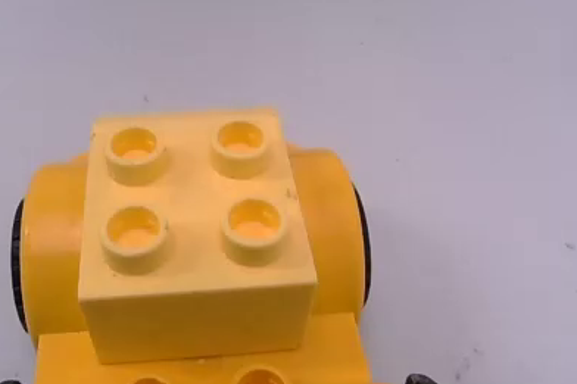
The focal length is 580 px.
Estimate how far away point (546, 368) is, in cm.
10.9
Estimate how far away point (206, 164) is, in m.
0.088
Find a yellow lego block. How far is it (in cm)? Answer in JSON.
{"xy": [199, 268], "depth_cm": 7.7}
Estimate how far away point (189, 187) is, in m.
0.085
